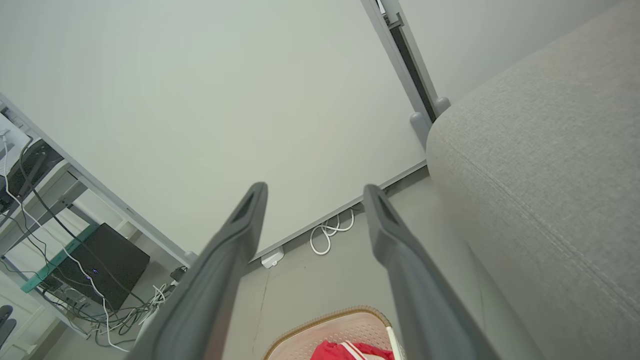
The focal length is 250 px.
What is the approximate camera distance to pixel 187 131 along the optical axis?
28.75 inches

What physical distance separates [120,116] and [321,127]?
588mm

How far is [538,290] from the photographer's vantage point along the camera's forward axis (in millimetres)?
220

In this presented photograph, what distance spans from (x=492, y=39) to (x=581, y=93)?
505 mm

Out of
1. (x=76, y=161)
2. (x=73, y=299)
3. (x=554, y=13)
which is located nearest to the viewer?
(x=554, y=13)

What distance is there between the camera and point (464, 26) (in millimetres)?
621

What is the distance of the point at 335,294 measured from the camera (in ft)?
2.361

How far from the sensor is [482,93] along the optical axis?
398mm

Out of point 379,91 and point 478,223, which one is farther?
point 379,91

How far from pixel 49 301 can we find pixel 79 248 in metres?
0.358

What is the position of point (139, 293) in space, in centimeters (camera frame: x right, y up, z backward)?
(-124.6, -81.0, -168.5)

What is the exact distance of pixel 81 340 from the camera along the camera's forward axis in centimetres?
158.9

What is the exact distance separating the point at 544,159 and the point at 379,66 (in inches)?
20.34

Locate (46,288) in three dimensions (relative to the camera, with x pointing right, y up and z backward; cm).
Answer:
(-170.0, -69.1, -144.1)

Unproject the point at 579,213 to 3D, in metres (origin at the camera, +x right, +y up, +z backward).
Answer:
(0.217, -0.029, -0.192)

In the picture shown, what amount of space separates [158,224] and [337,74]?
2.685 ft

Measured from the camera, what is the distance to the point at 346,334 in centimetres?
50.2

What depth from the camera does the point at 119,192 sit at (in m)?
0.825

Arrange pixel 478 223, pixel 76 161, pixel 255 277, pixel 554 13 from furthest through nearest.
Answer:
pixel 255 277, pixel 76 161, pixel 554 13, pixel 478 223

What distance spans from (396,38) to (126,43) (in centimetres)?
69.9

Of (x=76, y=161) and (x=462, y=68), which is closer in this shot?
(x=462, y=68)

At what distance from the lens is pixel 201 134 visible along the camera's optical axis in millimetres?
736
